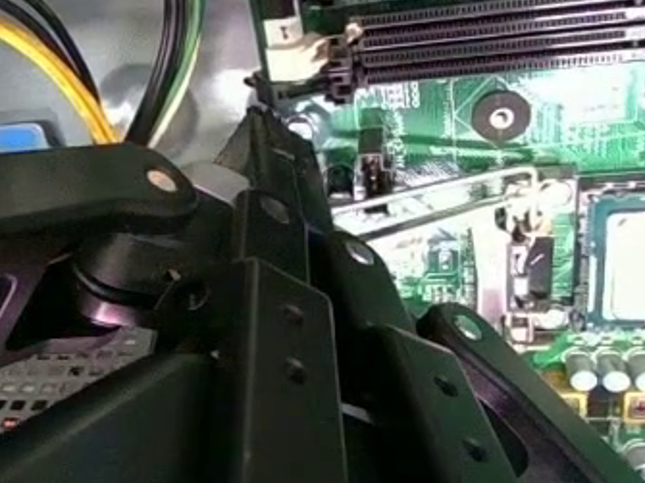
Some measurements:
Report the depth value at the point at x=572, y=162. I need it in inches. 6.9 inches
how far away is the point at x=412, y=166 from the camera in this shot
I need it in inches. 7.1 inches
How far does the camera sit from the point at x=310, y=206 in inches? 5.3 inches
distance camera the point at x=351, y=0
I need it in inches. 6.1 inches
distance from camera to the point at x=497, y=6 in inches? 5.9 inches
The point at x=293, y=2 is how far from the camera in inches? 5.4 inches
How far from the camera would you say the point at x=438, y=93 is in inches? 6.6 inches
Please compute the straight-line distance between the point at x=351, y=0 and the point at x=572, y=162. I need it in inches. 2.4 inches
